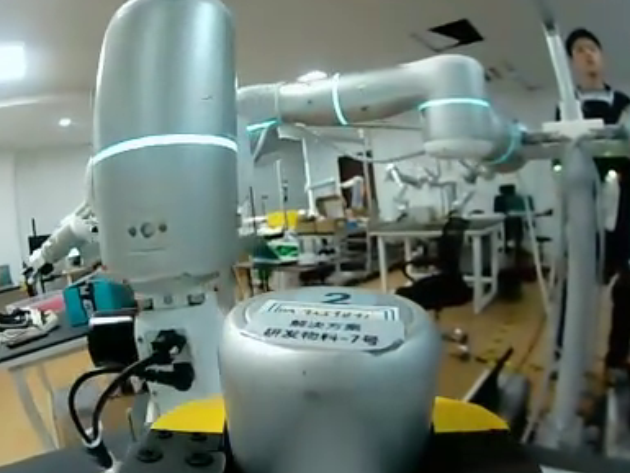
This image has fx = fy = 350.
Prompt: In terms of distance from the camera, does the spot at pixel (265, 56) exceed the spot at pixel (133, 205)?
A. Yes
B. No
Response: A

Prompt: the depth at the spot at pixel (153, 277)?
A. 3.7 centimeters
B. 8.0 centimeters
C. 17.4 centimeters
Response: C

Prompt: What's the depth of the spot at pixel (169, 141) in this frame?
A. 30.0 centimeters
B. 52.1 centimeters
C. 90.4 centimeters
D. 17.3 centimeters
Response: D

Prompt: What's the distance from my viewpoint to the spot at pixel (558, 66)?
A. 69.4 centimeters
B. 470.7 centimeters
C. 131.4 centimeters
D. 248.7 centimeters
Response: A

Prompt: How far do you reckon the spot at pixel (558, 66) is from the spot at pixel (133, 205)?
A. 223.2 centimeters
B. 47.8 centimeters
C. 103.3 centimeters
Response: C

